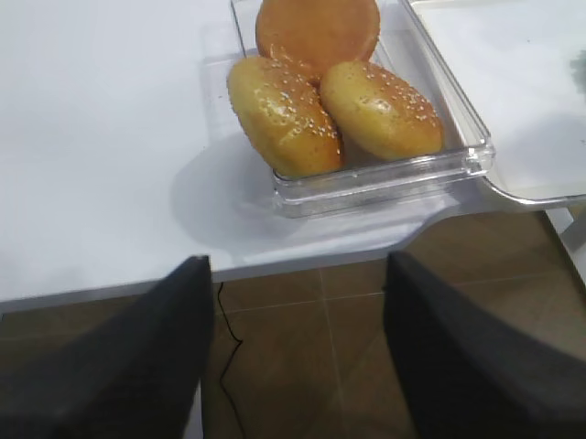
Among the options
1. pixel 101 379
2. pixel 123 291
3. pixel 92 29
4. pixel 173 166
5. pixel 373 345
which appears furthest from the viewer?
pixel 373 345

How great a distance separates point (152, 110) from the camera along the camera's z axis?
1.211 ft

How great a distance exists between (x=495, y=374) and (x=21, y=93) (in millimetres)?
434

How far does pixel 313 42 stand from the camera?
13.48 inches

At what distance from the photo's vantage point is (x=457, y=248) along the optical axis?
3.790 feet

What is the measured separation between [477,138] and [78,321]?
107.4 centimetres

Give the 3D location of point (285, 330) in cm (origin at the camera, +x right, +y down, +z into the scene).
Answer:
(-2.1, 31.0, 105.7)

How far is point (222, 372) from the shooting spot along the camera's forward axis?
3.307ft

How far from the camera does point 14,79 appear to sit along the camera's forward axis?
400 mm

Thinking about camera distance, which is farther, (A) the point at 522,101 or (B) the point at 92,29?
(B) the point at 92,29

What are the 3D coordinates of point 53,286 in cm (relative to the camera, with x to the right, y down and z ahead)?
(-14.8, 5.4, 27.9)

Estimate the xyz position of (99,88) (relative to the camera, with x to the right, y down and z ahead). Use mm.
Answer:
(-167, -95, 388)

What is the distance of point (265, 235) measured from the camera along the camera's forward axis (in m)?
0.292

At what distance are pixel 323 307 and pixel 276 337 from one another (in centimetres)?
13.1

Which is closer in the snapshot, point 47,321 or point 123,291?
point 123,291

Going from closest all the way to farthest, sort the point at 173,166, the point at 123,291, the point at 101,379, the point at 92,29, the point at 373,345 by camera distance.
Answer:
the point at 101,379 < the point at 123,291 < the point at 173,166 < the point at 92,29 < the point at 373,345

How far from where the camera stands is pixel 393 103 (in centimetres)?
26.1

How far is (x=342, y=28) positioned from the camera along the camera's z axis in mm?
347

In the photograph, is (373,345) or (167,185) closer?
(167,185)

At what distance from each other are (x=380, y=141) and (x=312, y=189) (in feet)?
0.161

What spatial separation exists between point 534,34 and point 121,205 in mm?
384

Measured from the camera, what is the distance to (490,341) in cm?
7.3

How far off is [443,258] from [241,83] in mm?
997
